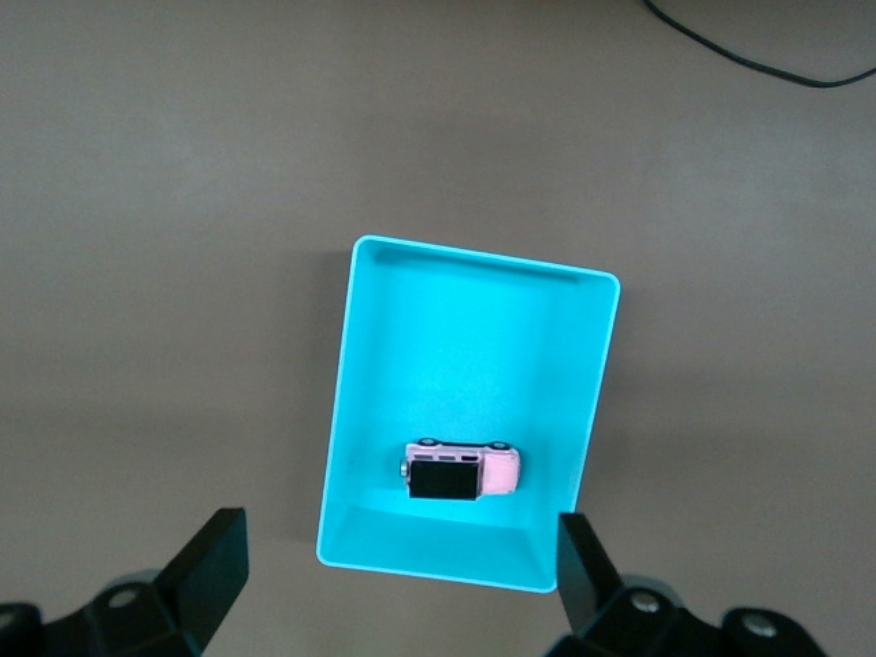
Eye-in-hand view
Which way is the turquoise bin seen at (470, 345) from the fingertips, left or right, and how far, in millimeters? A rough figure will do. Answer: Right: 43 millimetres.
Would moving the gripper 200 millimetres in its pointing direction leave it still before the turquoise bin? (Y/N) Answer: Y.
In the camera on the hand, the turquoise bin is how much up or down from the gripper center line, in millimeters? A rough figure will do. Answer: Up: 1 millimetre.
